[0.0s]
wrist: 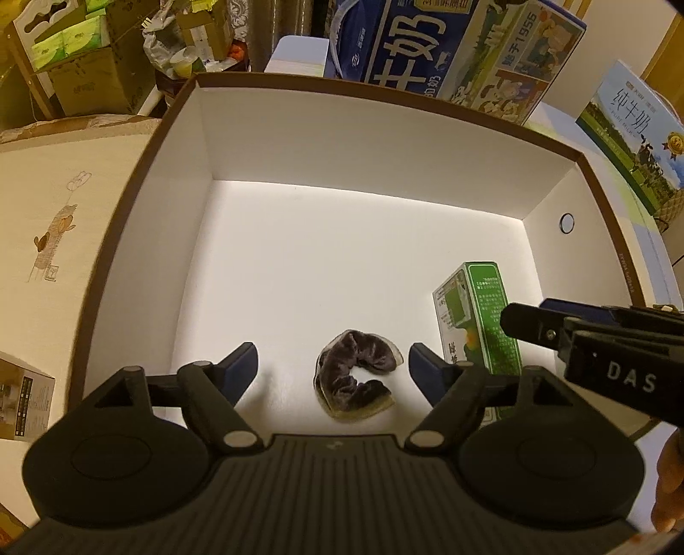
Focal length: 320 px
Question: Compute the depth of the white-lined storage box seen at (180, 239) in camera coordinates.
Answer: Roughly 19.6 cm.

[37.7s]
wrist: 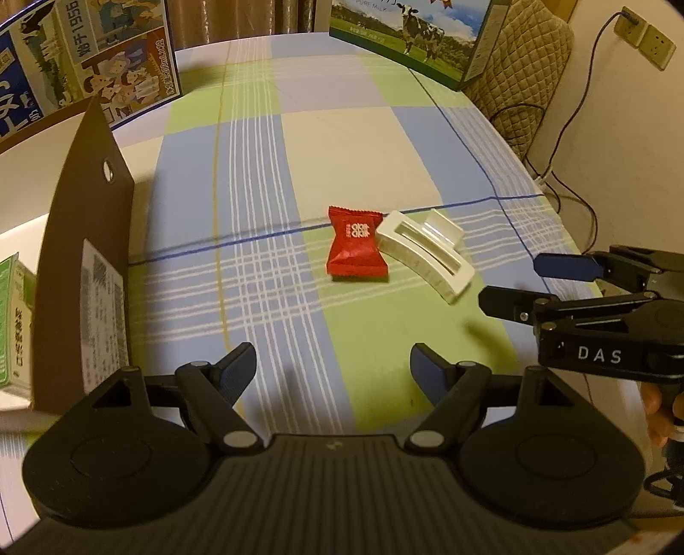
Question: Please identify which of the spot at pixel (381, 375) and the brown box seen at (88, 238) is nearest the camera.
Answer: The brown box seen at (88, 238) is closest.

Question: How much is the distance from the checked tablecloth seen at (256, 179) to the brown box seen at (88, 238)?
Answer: 16.4 cm

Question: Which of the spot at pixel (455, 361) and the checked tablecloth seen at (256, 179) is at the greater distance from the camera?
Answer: the checked tablecloth seen at (256, 179)

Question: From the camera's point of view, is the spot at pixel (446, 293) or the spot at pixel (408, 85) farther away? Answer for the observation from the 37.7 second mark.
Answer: The spot at pixel (408, 85) is more distant.

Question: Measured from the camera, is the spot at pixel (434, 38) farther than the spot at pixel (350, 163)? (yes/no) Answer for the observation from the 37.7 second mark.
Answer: Yes

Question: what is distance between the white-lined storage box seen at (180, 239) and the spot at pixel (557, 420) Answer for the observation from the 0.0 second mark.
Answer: About 21.9 cm apart.

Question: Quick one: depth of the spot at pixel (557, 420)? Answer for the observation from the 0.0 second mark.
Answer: Roughly 5.6 cm from the viewpoint.

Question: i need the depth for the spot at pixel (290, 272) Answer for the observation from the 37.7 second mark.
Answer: Maybe 24.4 cm.

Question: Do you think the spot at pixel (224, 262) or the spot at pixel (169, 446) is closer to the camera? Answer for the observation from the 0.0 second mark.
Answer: I'd say the spot at pixel (169, 446).

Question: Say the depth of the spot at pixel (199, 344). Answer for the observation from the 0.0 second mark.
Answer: The spot at pixel (199, 344) sits about 20.2 cm away.

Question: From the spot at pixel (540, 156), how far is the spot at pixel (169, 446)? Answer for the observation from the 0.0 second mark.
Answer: Around 29.9 cm.

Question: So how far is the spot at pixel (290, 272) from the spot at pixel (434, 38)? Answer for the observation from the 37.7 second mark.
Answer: About 40.9 cm.

